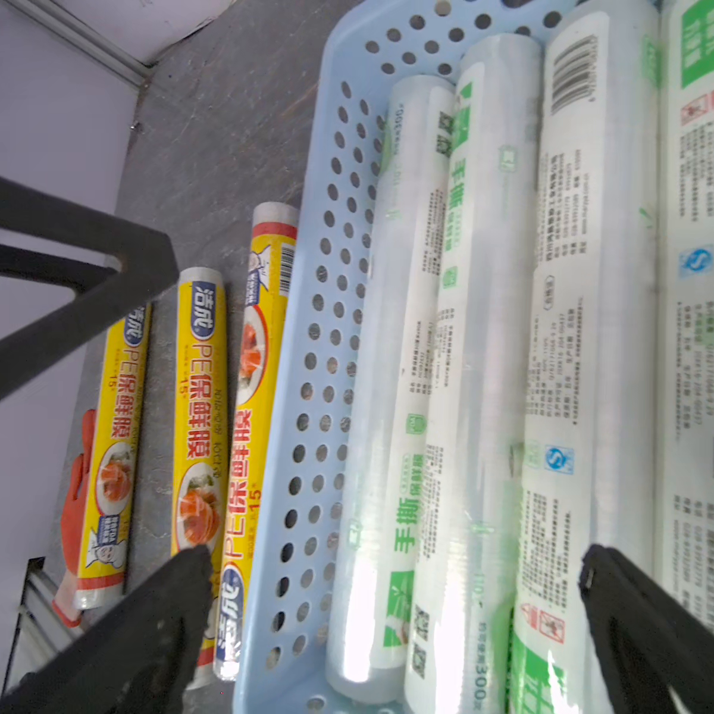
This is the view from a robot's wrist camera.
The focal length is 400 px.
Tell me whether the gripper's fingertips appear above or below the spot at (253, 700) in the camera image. above
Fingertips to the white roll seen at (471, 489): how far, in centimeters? 8.3 centimeters
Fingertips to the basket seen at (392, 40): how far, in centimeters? 24.2 centimeters
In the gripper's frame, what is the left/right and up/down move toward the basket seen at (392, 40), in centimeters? 0.2 centimeters left; 13.1 centimeters up
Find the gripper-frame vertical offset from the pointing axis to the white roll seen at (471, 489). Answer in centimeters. 3.8 centimeters down
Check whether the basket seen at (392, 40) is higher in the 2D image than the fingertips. yes
